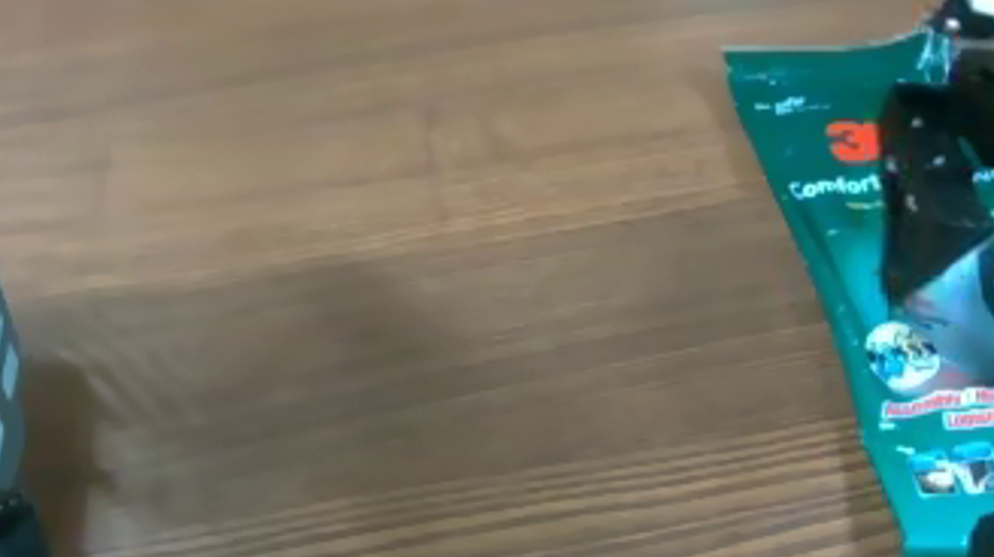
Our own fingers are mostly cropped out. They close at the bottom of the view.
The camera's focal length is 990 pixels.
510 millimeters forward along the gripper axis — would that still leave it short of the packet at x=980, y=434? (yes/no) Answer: no
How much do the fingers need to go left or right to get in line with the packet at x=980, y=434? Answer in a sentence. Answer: The lateral move that lines the hand up with the packet at x=980, y=434 is 6.9 inches to the right.
